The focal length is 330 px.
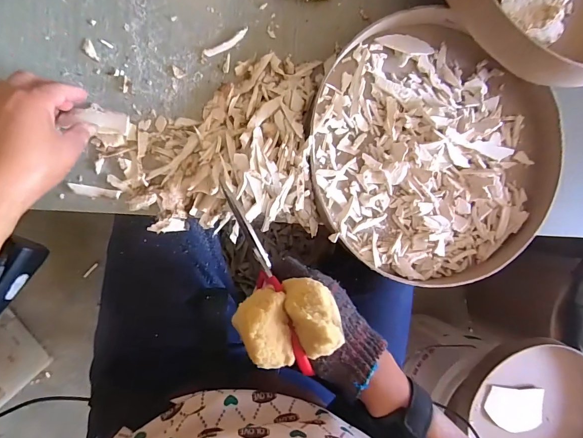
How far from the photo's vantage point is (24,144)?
0.866 ft

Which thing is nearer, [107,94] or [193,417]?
[193,417]

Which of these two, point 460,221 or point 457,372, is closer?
point 460,221

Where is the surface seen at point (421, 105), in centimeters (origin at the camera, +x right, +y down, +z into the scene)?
(15.1, -13.1, 37.9)

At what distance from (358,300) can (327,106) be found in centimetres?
25.5

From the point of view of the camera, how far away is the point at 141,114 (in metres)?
0.364

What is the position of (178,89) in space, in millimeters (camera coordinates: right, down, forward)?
(-123, -141, 367)

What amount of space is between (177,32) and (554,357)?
83.4 cm

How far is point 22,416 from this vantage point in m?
0.852

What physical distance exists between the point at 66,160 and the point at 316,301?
243mm

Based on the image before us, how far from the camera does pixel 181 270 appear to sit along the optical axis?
0.414 meters

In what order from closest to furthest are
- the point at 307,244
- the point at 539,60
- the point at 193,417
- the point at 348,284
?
1. the point at 193,417
2. the point at 539,60
3. the point at 348,284
4. the point at 307,244

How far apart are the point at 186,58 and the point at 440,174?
31.8 centimetres

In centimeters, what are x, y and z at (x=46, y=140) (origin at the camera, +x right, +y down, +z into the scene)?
(-19.7, -6.3, 27.5)

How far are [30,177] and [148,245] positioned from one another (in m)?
0.154

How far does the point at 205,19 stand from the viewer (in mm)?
363

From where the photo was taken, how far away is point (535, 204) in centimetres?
40.4

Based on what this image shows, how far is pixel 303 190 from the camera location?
0.346 m

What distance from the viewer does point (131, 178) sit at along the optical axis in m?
0.364

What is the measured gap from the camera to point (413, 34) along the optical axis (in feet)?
1.263

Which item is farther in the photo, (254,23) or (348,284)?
(348,284)

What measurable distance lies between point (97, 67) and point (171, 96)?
7.7cm

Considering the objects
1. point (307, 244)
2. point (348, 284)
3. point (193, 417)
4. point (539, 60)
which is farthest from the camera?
point (307, 244)
